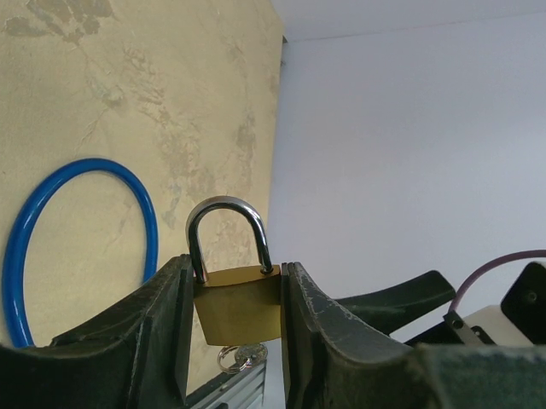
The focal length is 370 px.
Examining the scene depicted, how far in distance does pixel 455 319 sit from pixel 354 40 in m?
0.747

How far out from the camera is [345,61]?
2.732 ft

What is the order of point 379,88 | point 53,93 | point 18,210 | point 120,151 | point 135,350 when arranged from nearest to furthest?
point 135,350 → point 18,210 → point 53,93 → point 120,151 → point 379,88

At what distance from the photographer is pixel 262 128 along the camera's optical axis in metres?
0.736

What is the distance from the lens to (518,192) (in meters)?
0.680

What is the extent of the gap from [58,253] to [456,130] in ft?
2.350

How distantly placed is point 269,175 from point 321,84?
0.249 m

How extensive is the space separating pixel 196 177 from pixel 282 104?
43.3cm

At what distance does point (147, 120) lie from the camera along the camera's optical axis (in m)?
0.403

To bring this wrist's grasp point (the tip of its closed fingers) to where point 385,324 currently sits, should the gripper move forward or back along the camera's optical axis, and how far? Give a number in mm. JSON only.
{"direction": "forward", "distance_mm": 74}

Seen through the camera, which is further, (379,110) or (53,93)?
(379,110)

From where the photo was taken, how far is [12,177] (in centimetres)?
26.1

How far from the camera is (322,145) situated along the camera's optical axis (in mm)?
821

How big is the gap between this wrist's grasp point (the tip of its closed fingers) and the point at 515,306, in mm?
186

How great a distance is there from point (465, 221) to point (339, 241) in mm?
239

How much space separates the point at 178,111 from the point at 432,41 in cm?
59.3

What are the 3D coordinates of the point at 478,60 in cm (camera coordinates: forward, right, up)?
(73.7, 40.5, 28.6)

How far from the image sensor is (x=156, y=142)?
0.420 metres

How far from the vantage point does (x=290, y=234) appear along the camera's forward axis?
814mm

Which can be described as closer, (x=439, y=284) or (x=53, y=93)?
(x=439, y=284)

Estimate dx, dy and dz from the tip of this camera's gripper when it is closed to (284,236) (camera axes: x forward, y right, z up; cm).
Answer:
(67.1, 3.8, -4.6)

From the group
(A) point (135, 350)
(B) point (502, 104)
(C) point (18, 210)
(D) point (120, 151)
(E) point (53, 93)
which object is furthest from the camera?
(B) point (502, 104)

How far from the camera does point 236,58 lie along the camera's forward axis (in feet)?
1.990

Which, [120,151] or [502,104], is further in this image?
[502,104]

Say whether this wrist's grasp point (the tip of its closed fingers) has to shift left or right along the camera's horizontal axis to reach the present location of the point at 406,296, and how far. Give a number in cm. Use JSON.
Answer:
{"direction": "right", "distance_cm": 9.8}

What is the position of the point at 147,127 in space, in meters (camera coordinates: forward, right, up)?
(0.403, -0.141, 0.086)

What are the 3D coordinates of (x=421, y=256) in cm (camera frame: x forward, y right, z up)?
(71.9, 28.8, -10.2)
